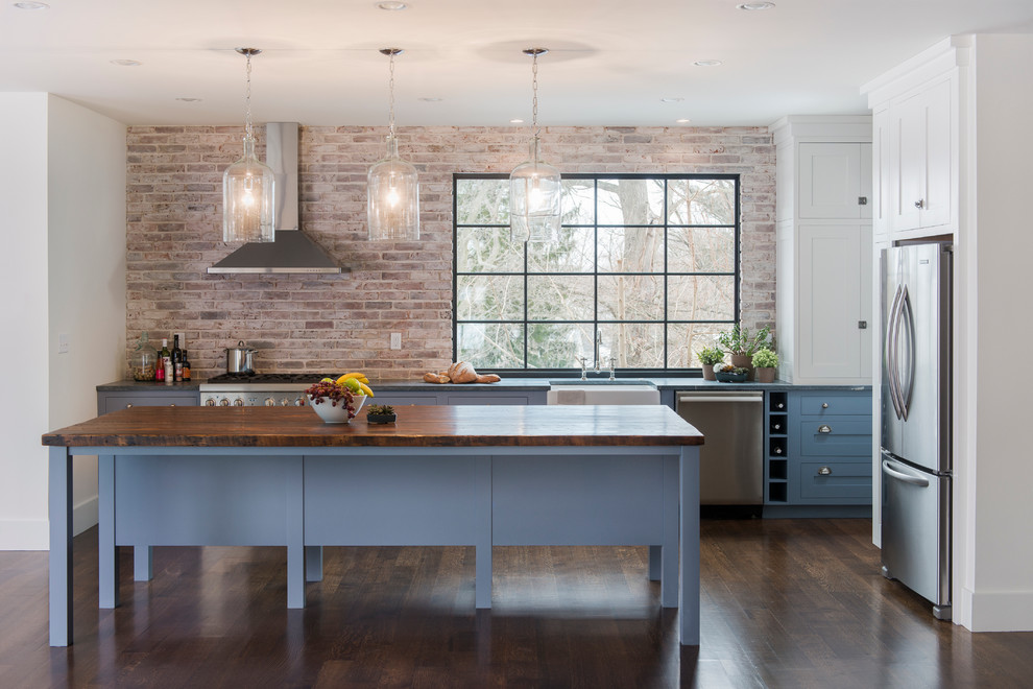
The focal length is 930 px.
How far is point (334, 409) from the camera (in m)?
4.102
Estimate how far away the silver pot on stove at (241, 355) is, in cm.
643.4
